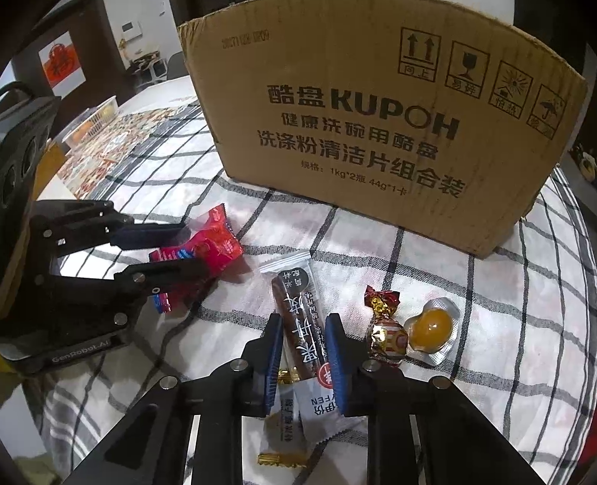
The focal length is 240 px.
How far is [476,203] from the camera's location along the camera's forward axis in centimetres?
10.9

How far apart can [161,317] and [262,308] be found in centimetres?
7.9

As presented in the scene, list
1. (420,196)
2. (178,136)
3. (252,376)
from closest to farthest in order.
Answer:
(252,376), (420,196), (178,136)

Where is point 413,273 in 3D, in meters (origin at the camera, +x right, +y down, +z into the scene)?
(0.077, 0.020, 0.145)

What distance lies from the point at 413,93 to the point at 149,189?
0.28m

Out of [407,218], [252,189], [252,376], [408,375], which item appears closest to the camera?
[252,376]

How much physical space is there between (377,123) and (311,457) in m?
0.18

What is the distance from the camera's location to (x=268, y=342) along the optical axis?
0.304 ft

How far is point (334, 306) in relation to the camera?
0.14 metres

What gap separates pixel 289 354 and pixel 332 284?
5.3cm

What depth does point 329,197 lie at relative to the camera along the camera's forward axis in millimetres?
174

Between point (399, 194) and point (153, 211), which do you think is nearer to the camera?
point (399, 194)

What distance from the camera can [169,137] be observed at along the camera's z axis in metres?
0.31

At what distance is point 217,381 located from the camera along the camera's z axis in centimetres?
6.6

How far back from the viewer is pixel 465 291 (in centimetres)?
13.1

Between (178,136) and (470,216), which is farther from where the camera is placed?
(178,136)

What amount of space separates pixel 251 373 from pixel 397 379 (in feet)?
0.17

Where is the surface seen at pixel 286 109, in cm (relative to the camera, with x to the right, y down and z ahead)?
(-0.7, -7.8, 12.4)

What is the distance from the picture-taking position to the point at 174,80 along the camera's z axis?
2.204 feet

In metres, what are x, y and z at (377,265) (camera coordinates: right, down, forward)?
(0.053, 0.015, 0.151)

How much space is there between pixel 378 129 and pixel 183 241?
14.6 centimetres

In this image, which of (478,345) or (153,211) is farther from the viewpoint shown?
(153,211)

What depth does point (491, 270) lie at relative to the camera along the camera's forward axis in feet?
0.44
